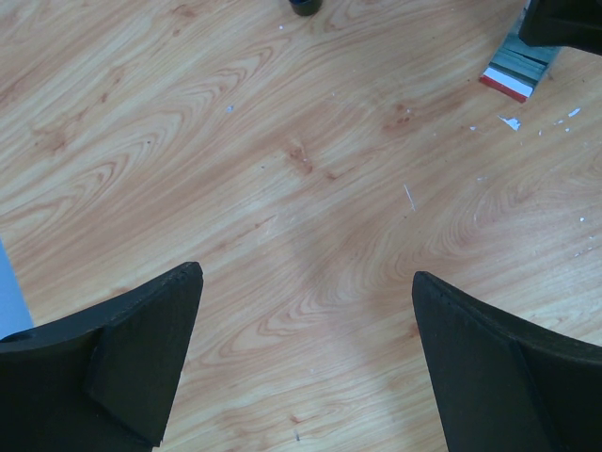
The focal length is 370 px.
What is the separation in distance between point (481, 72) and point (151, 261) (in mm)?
325

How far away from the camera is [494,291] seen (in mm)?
277

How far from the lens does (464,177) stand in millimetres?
284

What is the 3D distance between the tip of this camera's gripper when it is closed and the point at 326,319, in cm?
16.7

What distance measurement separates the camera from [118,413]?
8.8cm

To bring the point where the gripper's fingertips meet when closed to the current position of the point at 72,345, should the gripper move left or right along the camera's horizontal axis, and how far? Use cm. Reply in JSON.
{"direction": "left", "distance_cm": 4.5}

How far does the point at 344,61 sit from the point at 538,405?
0.30m

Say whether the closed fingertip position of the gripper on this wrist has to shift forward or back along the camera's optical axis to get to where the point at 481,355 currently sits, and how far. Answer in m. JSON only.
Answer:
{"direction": "back", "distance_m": 0.060}

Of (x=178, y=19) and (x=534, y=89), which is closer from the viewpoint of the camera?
(x=534, y=89)

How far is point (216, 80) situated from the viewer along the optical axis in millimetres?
332

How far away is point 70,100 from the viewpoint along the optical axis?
0.37 metres

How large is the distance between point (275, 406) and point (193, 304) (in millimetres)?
214

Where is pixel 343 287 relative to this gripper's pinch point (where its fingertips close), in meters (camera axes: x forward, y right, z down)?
(0.154, 0.031, 0.029)

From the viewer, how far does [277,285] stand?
1.037 feet

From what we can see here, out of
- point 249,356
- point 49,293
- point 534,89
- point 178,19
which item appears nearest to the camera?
point 534,89

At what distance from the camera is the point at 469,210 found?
283 millimetres

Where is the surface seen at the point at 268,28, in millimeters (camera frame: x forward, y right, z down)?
(322, -34, -177)

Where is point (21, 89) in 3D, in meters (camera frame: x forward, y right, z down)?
(0.383, -0.301, -0.147)

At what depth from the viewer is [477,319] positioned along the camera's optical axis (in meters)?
0.09

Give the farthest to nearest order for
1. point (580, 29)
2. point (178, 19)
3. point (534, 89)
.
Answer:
point (178, 19)
point (534, 89)
point (580, 29)

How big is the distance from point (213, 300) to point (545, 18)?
0.994 feet

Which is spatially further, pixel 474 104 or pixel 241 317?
pixel 241 317

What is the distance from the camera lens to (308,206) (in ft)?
1.02

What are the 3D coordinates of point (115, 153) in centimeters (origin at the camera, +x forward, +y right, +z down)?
(35.5, -18.7, -7.3)

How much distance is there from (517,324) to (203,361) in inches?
11.69

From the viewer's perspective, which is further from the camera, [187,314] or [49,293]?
[49,293]

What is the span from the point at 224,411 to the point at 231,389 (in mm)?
21
